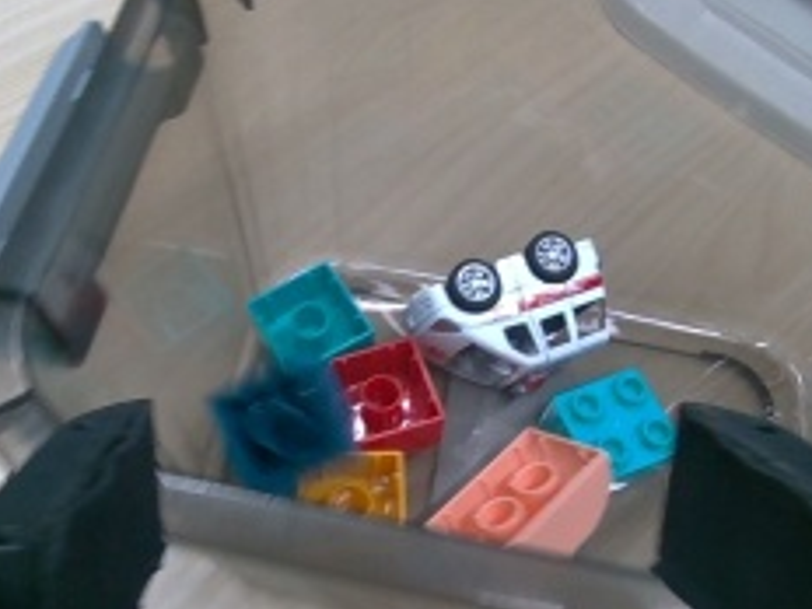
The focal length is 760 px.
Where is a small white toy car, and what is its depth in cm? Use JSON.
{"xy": [512, 316], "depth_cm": 23.5}
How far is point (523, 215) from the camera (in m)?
0.305
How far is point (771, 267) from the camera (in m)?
0.297
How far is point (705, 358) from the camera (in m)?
0.276
